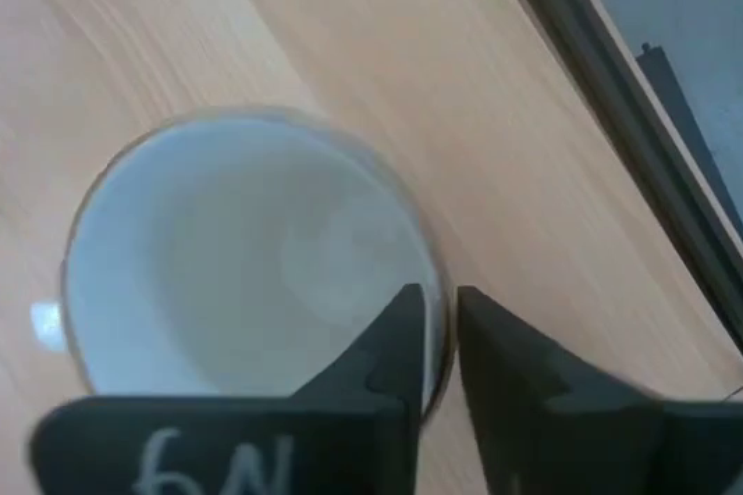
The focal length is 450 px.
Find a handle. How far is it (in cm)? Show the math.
Position in the image: (43, 324)
Edge pixels: (43, 300), (53, 351)
Size in pixels = sqrt((53 - 43)**2 + (351 - 300)**2) = 52 px
Physical size ~ 3.1 cm
Depth = focal length * physical size / size in pixels = 450 * 3.1 / 52 = 26.8 cm
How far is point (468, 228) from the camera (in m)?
0.239
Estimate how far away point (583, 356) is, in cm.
24.0
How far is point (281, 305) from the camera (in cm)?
13.2
